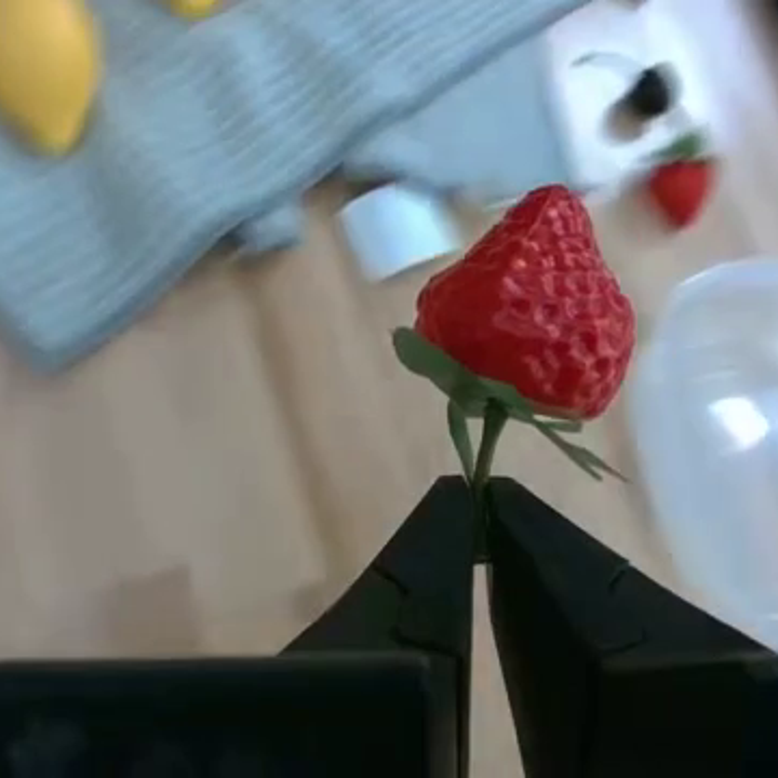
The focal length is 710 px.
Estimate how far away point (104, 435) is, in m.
0.240
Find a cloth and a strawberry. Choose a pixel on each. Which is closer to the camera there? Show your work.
Cloth: at (245, 96), depth ≈ 27.8 cm
Strawberry: at (681, 180), depth ≈ 35.3 cm
Compare the depths: 27.8 < 35.3
Closer: cloth
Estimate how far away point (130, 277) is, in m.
0.251
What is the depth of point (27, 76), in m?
0.229
